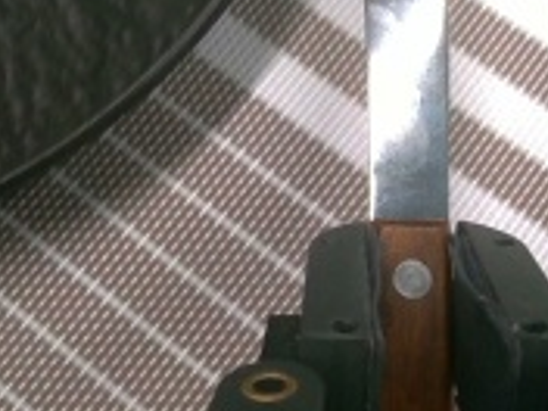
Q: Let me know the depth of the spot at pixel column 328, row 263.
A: About 3.5 inches from the camera.
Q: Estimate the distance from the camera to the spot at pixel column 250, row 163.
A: Its depth is about 5.5 inches.
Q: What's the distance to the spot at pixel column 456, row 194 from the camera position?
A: Around 5.3 inches.
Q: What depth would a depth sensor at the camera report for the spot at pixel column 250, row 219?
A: 5.4 inches or so.
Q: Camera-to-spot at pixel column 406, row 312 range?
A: Maybe 3.6 inches.
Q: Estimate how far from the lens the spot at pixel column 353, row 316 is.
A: Depth: 3.0 inches.
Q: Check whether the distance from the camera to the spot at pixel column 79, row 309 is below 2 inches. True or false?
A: False
